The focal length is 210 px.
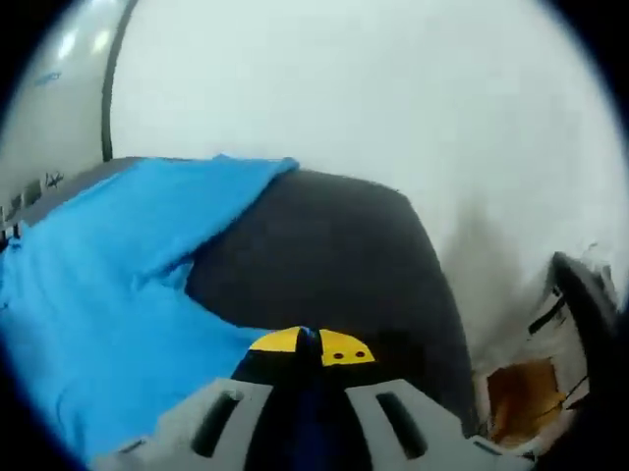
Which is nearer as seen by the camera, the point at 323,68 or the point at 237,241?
the point at 237,241

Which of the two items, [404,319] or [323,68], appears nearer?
[404,319]

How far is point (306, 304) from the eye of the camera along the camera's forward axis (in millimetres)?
138

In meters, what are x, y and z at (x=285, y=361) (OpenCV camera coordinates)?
(-0.012, 0.052, 0.073)

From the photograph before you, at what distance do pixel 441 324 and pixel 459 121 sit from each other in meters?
0.42

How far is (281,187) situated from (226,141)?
0.31 m

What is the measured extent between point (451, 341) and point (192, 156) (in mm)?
706

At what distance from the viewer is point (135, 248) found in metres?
0.14

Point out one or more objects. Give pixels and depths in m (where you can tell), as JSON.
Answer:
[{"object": "brown box", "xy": [521, 393]}, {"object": "table", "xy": [343, 254], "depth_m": 0.191}]

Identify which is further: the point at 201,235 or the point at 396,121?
the point at 396,121

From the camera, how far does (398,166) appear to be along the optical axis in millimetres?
413

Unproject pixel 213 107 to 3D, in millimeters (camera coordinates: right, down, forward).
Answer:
(-267, -341, 434)

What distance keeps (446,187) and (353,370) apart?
47.1 cm

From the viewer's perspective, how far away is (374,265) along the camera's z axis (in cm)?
18.2

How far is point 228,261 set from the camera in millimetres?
163

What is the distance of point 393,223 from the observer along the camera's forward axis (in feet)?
0.85

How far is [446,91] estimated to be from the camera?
28.8cm

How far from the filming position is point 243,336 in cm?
10.6
